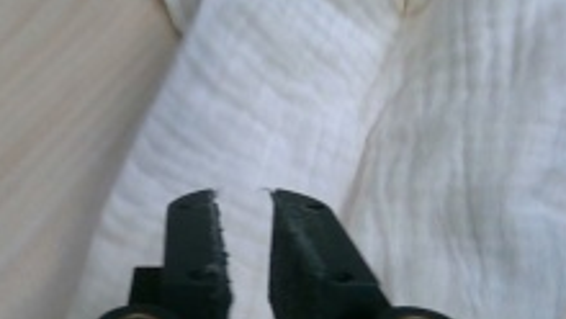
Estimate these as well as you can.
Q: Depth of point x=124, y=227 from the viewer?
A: Approx. 161 millimeters
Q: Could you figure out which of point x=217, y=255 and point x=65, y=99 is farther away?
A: Point x=65, y=99
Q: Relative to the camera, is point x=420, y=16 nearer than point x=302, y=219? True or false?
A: False
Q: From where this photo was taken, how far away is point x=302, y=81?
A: Approx. 193 millimeters
